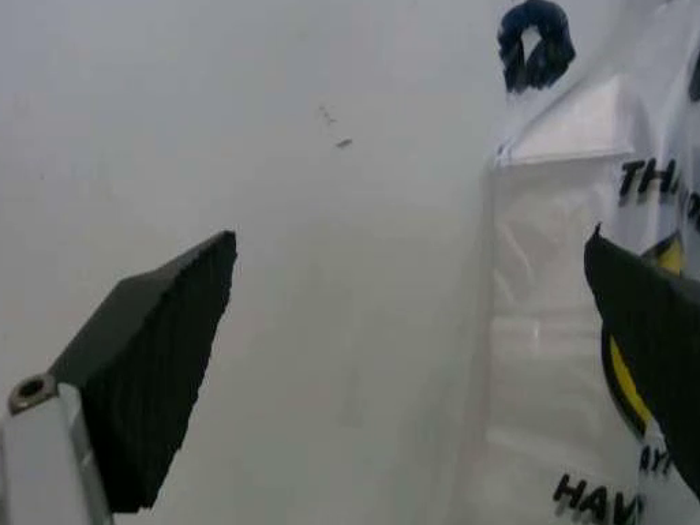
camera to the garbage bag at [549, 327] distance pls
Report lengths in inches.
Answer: It's about 11.9 inches away.
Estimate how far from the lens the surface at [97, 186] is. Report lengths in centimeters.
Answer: 31.8 centimeters, roughly.
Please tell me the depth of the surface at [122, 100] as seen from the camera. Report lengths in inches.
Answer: Around 12.2 inches.
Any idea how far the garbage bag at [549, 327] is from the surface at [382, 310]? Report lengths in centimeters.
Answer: I get 12.3 centimeters.
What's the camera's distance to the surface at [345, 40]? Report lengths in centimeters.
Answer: Roughly 31.5 centimeters.
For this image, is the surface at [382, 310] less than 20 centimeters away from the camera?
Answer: No.
